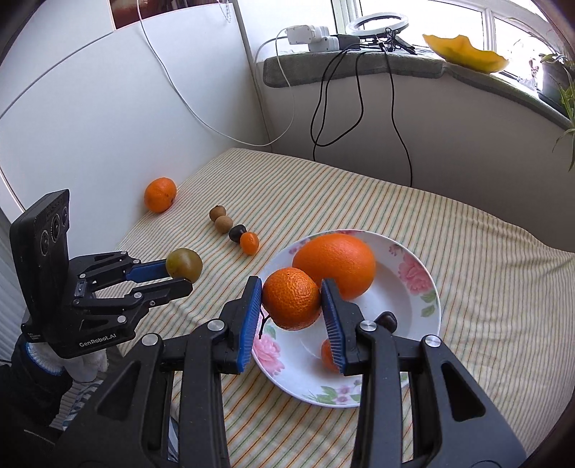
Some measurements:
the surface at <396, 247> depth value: 21.0 cm
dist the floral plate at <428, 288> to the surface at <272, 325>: 15.1 cm
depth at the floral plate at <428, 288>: 17.2 cm
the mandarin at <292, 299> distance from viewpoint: 11.0 cm
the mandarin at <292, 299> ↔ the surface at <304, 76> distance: 48.4 cm
